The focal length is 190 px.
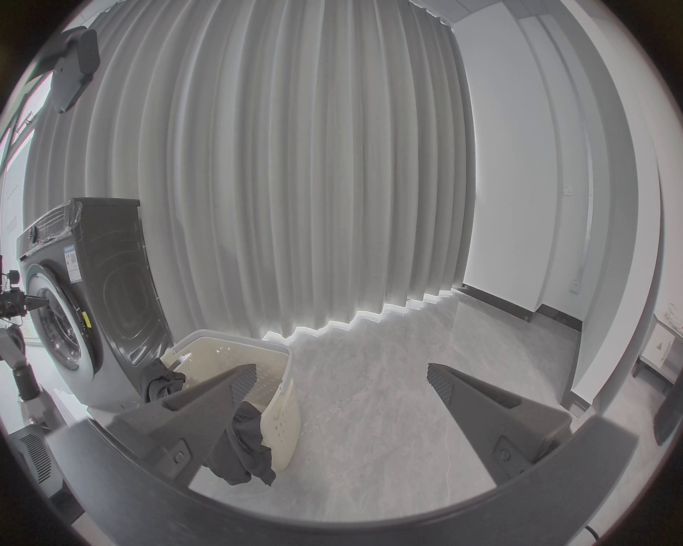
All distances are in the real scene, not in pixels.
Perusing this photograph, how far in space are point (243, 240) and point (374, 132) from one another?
3.044 feet

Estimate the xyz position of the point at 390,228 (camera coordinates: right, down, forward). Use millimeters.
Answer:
(295, -266, 1076)

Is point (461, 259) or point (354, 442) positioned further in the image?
point (461, 259)

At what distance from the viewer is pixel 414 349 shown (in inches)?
36.35

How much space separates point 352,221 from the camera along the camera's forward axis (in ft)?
3.124

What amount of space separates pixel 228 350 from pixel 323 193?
31.26 inches

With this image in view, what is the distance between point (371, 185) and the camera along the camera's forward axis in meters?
1.002

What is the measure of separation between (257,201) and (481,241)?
1.726m

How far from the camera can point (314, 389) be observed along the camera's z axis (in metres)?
0.697

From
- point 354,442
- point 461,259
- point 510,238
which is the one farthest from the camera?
point 461,259

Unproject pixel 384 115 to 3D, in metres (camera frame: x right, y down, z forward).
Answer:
(0.244, -0.905, 0.850)

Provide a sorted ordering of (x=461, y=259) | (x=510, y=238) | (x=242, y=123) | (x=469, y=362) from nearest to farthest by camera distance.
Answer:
1. (x=242, y=123)
2. (x=469, y=362)
3. (x=510, y=238)
4. (x=461, y=259)

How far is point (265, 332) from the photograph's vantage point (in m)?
0.998

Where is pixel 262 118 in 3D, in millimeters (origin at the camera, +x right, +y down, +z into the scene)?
(-370, -721, 666)

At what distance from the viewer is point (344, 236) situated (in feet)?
3.230

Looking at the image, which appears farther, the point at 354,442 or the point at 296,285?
the point at 296,285

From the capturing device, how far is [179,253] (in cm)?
71.9

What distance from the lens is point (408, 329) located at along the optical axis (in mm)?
1112

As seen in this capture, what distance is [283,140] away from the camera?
2.375ft

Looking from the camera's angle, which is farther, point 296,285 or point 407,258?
point 407,258

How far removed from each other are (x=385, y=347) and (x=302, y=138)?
1158 mm

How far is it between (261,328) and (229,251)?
453mm

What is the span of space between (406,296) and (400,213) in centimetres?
58.3
